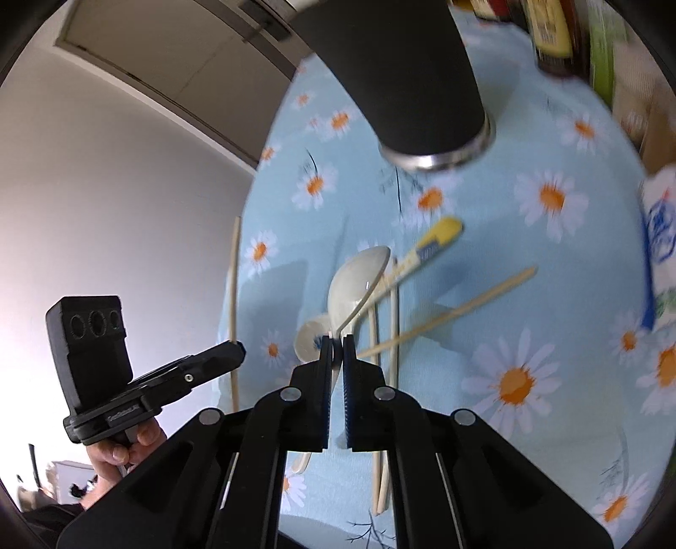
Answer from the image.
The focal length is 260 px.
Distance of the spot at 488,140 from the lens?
0.171 metres
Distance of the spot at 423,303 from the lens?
0.172 metres
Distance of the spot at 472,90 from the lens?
0.137 metres
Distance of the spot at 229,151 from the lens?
1.435 metres
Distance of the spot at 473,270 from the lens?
0.158 metres
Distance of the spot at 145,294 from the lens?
1.019 metres
